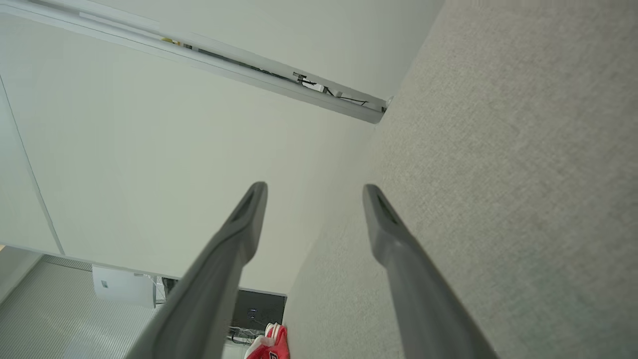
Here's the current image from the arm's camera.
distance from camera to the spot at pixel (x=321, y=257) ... 0.457 m
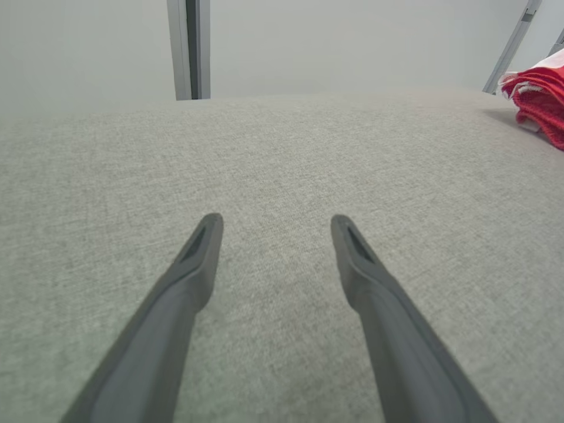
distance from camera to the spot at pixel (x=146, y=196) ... 0.148 m
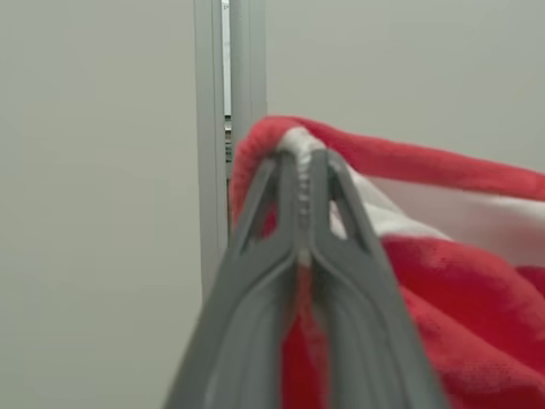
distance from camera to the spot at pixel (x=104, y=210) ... 0.540 m
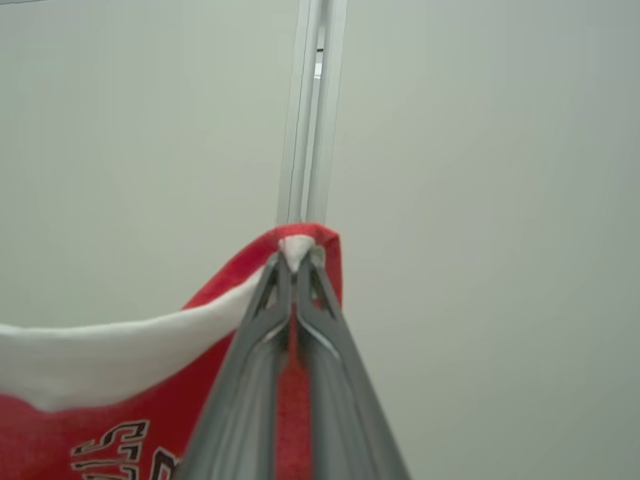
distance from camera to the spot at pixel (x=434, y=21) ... 0.607 m
